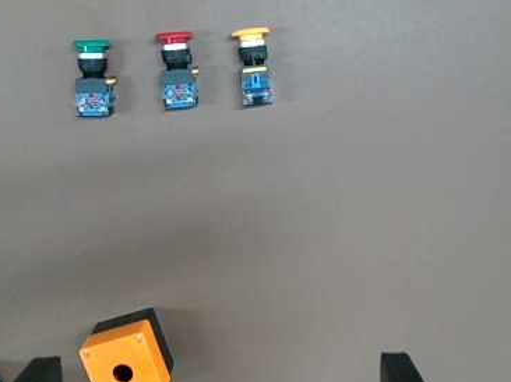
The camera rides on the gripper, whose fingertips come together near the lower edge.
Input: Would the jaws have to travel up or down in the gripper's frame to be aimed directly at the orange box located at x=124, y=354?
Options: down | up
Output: down
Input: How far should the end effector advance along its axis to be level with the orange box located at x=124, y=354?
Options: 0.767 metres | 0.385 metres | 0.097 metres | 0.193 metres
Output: 0.385 metres
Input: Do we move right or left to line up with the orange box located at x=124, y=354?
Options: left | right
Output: left
